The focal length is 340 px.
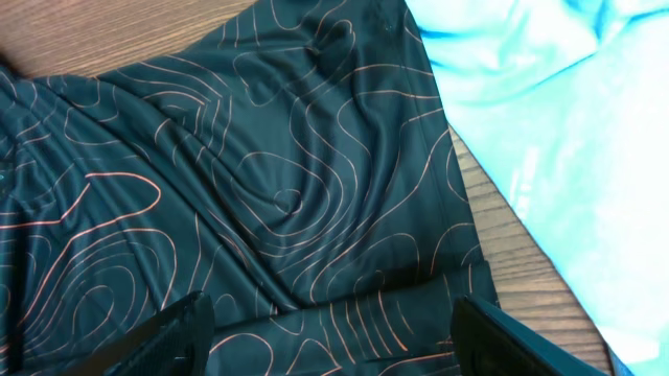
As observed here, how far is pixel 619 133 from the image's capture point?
0.642ft

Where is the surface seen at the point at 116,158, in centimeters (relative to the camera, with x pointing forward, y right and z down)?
(28.9, -18.5, -2.4)

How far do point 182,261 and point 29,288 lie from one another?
0.519 feet

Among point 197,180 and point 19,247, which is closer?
point 197,180

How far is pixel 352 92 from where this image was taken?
0.819ft

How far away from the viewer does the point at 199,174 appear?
0.273 meters

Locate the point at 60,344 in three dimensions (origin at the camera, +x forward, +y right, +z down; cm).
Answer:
(29.6, -23.9, 13.9)

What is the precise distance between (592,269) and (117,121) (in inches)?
14.64

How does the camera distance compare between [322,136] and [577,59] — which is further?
[322,136]

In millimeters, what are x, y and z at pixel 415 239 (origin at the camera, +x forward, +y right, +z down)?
(240, 59, 38)

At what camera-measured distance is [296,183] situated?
26.0 cm

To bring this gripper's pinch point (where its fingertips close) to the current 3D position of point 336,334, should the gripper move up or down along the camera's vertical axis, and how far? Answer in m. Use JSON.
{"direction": "down", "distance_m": 0.071}

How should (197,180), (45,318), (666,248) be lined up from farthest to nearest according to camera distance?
1. (45,318)
2. (197,180)
3. (666,248)

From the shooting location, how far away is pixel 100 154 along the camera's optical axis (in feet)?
0.958

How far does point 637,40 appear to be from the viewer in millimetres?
181

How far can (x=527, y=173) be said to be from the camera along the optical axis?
22.1 cm

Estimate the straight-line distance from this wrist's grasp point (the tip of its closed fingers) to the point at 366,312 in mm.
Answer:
156

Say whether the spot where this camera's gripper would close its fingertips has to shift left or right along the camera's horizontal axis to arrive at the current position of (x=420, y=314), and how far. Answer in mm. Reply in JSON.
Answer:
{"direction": "right", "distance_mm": 60}

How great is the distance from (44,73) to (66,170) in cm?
9.6

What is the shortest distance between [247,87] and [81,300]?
23.6cm

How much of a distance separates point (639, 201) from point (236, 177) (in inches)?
10.46

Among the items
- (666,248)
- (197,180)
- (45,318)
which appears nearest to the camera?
(666,248)

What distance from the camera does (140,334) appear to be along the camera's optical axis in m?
0.066

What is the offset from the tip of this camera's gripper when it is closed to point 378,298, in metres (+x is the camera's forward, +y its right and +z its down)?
(0.144, 0.034, 0.044)

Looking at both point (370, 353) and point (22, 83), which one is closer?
point (370, 353)

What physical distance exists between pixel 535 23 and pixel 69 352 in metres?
0.437

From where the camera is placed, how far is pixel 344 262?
25.0 centimetres
